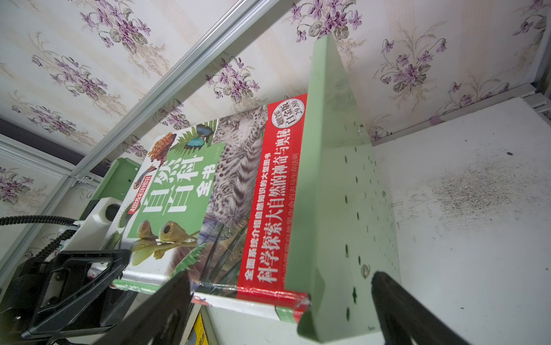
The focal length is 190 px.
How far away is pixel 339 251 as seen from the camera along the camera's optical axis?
10.4 centimetres

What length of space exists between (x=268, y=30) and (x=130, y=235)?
382mm

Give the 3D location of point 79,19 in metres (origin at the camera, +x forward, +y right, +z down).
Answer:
(0.373, -0.383, -0.273)

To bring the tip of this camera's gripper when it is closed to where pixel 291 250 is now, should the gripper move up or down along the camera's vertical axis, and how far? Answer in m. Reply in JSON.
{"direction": "up", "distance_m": 0.018}

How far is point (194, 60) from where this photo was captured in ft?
1.17

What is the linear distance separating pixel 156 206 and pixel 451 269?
443 millimetres

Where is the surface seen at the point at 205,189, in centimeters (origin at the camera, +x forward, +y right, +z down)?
(19.9, -7.4, 1.7)

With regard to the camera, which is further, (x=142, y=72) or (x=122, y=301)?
(x=142, y=72)

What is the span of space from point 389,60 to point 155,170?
18.11 inches

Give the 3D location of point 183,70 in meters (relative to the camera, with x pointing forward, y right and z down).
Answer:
(0.367, -0.178, -0.179)

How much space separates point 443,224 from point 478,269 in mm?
71

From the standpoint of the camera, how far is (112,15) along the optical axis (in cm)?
36.4

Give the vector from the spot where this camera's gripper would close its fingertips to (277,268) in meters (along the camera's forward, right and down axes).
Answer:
(0.035, 0.000, 0.010)

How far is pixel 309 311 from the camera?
0.234ft

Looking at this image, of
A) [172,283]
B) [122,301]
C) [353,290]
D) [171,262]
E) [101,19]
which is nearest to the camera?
[172,283]

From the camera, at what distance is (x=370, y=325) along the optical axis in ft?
0.27

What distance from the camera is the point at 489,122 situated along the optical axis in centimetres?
37.5

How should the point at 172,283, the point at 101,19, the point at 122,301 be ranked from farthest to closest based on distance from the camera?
1. the point at 101,19
2. the point at 122,301
3. the point at 172,283

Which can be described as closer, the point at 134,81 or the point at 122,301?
the point at 122,301

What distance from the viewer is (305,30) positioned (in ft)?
1.20

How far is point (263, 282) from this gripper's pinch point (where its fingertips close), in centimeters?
4.1

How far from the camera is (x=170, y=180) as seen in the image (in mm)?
237

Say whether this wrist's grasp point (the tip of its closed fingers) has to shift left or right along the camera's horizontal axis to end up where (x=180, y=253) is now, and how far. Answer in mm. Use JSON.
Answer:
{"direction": "left", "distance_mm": 90}

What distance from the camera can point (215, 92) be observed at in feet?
1.55

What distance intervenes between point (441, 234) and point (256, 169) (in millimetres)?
361

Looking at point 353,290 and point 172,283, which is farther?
point 353,290

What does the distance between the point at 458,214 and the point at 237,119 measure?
0.40 meters
